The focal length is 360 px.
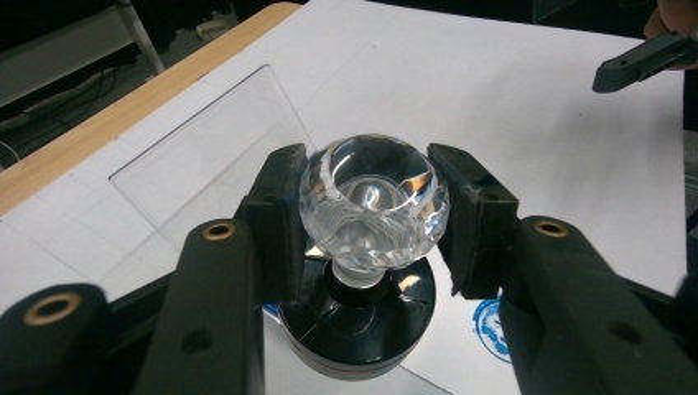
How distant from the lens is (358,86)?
1.331ft

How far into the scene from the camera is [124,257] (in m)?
0.273

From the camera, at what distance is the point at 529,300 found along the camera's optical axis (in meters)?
0.071

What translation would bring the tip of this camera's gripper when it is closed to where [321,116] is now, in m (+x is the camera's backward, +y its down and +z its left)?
(-0.266, -0.081, 0.034)

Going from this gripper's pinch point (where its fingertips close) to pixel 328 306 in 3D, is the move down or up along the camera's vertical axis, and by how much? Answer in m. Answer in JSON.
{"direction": "down", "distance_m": 0.036}

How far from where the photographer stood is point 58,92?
159.5cm

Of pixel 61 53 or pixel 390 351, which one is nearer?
pixel 390 351

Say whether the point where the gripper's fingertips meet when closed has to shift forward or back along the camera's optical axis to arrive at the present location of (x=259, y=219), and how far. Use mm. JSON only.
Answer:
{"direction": "back", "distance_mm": 28}

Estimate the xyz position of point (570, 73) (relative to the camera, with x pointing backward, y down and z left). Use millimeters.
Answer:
(-393, -139, -245)

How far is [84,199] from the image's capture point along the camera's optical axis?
31.6 cm

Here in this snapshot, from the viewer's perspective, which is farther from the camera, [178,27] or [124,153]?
[178,27]

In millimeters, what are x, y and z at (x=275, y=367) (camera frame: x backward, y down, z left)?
(-212, 101, 44)

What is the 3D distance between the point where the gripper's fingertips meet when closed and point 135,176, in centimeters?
16.4

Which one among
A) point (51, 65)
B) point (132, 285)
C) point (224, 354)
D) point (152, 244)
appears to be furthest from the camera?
point (51, 65)

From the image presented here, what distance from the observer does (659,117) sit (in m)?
0.335

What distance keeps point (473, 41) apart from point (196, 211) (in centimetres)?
39.2

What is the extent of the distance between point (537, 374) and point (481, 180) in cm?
4.3

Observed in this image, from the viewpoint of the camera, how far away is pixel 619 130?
1.075ft

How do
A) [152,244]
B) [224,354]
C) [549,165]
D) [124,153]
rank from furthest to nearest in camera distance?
1. [124,153]
2. [549,165]
3. [152,244]
4. [224,354]

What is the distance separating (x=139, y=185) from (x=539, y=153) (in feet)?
1.023

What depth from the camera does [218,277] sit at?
0.064 metres

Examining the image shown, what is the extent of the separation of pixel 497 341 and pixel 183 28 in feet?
7.841

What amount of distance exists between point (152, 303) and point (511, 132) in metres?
0.337

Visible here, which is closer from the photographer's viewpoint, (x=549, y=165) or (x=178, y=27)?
(x=549, y=165)

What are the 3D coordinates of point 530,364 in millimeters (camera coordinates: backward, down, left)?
(-69, 33, -35)

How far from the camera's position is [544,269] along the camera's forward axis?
2.57 inches

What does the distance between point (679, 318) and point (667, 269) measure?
231mm
